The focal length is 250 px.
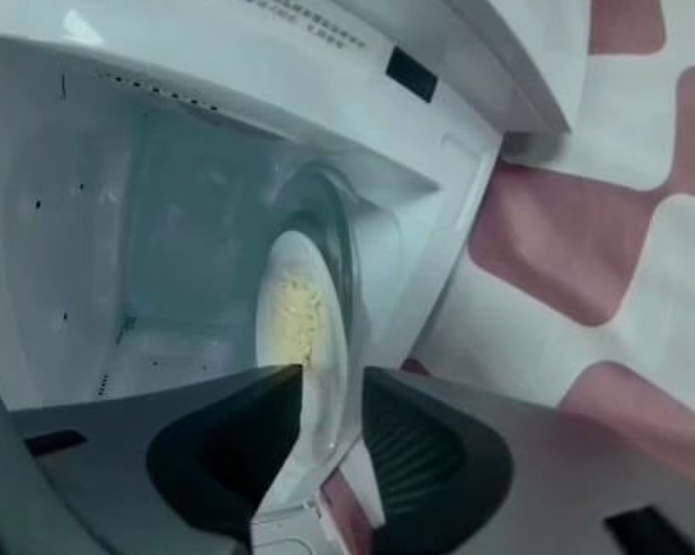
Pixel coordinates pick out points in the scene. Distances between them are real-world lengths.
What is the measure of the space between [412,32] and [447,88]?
0.097 ft

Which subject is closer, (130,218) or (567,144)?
(567,144)

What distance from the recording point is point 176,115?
211 mm

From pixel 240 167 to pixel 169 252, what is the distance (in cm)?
14.1

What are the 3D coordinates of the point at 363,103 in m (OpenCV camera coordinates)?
(0.005, -0.053, 0.068)

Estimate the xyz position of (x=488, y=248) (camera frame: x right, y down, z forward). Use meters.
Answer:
(0.076, -0.014, 0.128)

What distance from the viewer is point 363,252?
0.471 feet

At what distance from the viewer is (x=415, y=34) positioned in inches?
2.18

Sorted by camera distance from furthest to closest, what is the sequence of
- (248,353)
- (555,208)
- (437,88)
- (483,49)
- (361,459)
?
(248,353), (361,459), (555,208), (437,88), (483,49)

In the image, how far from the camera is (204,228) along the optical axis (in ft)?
0.953

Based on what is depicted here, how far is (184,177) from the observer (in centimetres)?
25.2

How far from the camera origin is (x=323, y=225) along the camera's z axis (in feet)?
0.571

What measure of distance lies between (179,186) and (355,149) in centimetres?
26.8

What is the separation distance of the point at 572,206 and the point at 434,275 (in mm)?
73

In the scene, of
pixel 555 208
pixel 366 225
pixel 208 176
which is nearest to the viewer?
pixel 555 208

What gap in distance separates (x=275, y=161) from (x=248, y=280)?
0.169m

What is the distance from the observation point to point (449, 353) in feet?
0.469

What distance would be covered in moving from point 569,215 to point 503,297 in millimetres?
51

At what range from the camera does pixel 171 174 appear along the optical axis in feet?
0.795

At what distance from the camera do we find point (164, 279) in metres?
0.291

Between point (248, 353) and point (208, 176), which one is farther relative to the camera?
point (248, 353)

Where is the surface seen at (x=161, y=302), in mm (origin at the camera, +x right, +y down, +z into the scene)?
(-251, 41, 301)

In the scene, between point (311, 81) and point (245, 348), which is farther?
point (245, 348)
